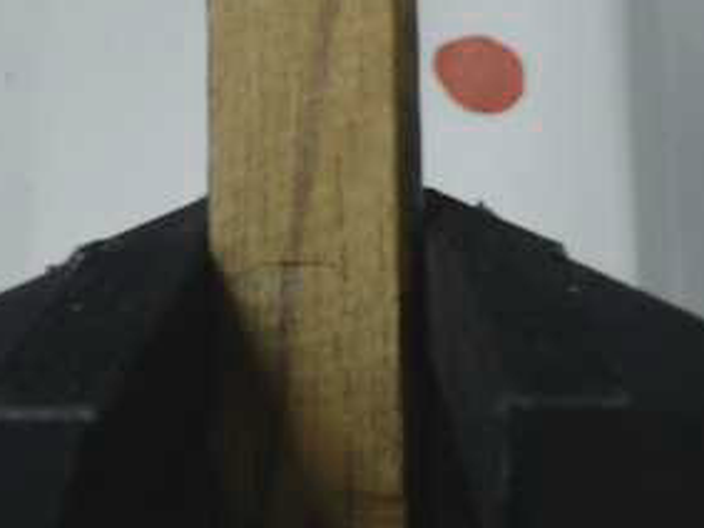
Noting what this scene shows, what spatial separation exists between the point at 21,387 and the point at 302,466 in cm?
4.0

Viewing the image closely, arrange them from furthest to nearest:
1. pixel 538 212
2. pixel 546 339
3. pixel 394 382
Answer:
pixel 538 212
pixel 394 382
pixel 546 339

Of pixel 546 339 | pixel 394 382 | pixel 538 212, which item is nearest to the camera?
pixel 546 339

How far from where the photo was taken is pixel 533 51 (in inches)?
11.53

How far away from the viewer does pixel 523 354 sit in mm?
98

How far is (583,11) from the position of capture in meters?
0.299

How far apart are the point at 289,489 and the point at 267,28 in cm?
3.7

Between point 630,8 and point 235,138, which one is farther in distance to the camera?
point 630,8

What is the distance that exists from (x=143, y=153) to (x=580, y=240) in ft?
0.263

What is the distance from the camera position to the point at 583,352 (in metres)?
0.098

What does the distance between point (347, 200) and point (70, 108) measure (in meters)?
0.174

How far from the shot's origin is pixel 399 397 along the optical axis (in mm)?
128

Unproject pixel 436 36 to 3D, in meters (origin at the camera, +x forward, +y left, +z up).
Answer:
(0.289, -0.015, 0.041)

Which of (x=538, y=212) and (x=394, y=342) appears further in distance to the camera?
(x=538, y=212)

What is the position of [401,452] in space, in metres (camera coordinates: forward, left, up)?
(0.127, -0.004, -0.015)

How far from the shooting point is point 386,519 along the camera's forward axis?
127 mm

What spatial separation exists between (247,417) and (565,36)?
0.592 feet

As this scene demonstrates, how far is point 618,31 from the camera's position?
0.300m

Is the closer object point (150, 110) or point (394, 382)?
point (394, 382)

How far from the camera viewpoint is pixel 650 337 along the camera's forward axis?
0.101 metres

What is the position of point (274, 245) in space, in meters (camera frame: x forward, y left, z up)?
(0.130, 0.006, 0.002)

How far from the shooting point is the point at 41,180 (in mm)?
288

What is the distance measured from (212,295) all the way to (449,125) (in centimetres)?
15.8
